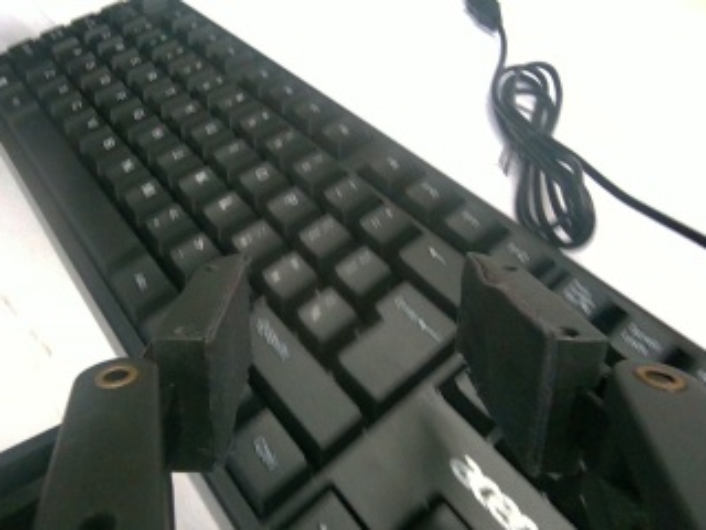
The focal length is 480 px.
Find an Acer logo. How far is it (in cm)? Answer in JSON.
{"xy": [493, 500], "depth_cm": 11.4}
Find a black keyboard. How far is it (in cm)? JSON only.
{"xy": [190, 160], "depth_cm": 19.2}
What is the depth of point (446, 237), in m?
0.16
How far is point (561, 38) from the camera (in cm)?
27.0
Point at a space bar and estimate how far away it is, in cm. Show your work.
Location: (100, 226)
Edges: (56, 202), (91, 179)
Size in the image = sqrt((91 - 56)^2 + (202 - 179)^2) = 42 px
Actual size: about 1.6 cm
Distance from the camera = focal length * actual size / size in the image = 480 * 1.6 / 42 = 18.3 cm
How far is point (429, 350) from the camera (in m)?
0.13
